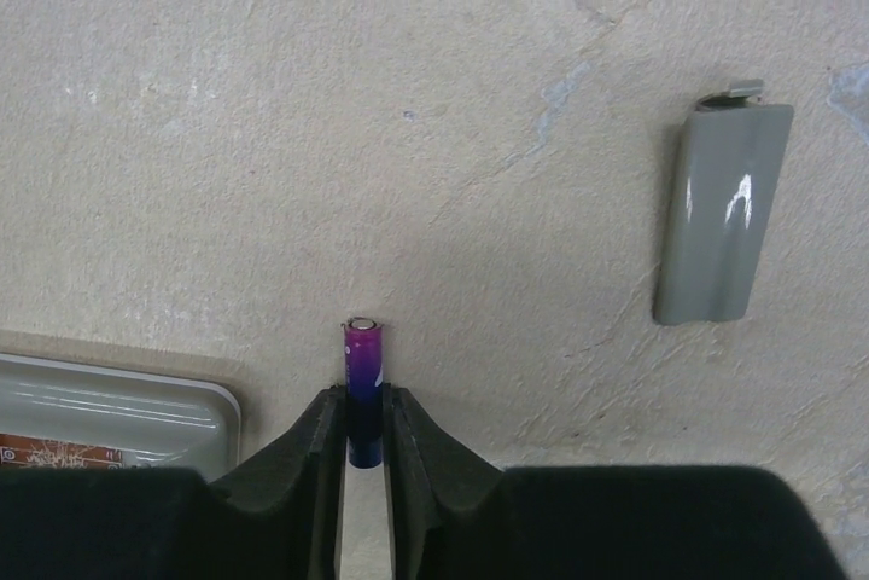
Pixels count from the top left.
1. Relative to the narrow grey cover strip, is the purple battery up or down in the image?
down
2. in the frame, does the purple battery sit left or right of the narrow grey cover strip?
left
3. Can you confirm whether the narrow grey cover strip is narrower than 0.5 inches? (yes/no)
no
